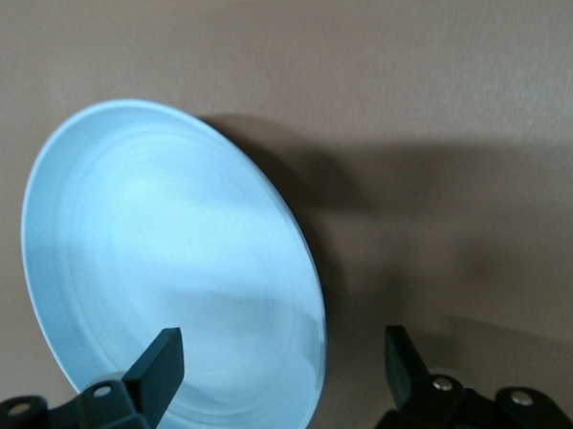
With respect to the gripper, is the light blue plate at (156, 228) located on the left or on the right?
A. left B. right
A
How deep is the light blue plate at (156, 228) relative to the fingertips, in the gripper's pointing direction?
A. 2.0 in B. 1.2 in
A
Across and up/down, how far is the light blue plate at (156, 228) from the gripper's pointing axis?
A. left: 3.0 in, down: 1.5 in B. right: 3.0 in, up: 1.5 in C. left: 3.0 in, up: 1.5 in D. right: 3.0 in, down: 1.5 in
C
